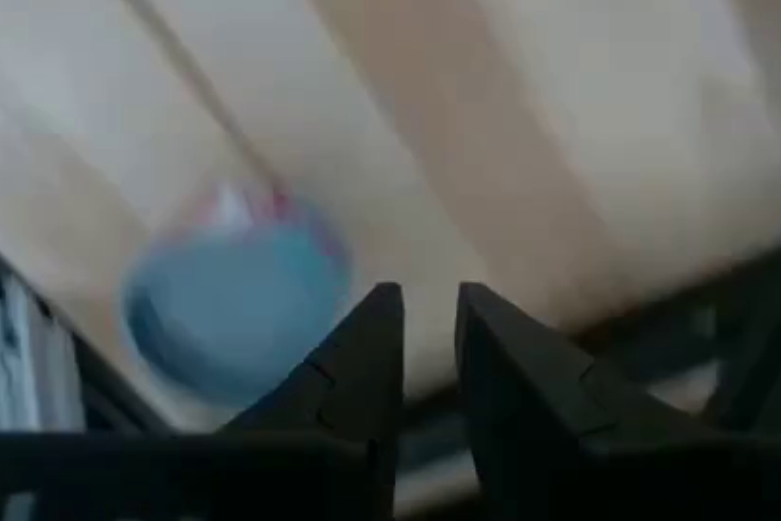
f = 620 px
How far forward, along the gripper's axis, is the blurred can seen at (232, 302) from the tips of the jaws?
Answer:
roughly 4.2 inches
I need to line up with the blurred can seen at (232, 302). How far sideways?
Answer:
left by 2.5 inches
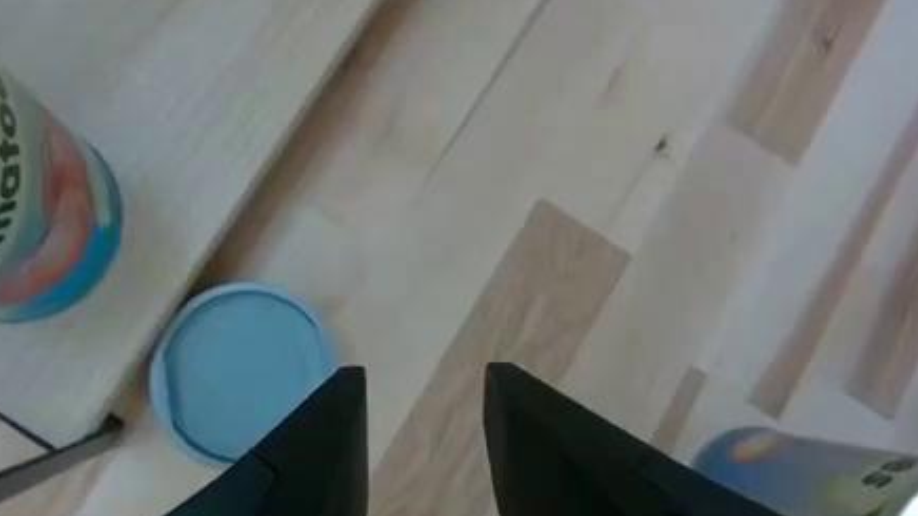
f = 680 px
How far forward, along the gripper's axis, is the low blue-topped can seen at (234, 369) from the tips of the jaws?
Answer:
roughly 4.8 inches
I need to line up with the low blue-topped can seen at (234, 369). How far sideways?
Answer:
left by 2.2 inches
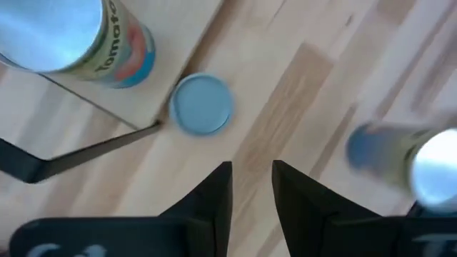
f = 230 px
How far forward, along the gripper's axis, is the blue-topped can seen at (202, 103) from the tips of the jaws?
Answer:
roughly 5.6 inches
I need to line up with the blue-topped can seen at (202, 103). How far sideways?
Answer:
left by 1.6 inches
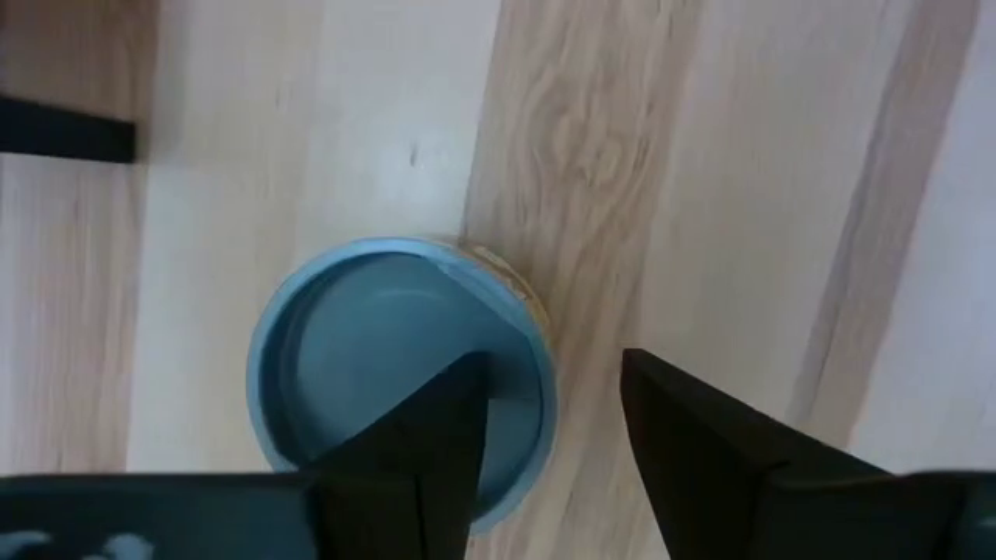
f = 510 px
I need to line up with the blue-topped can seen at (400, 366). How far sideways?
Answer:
left by 1.3 inches
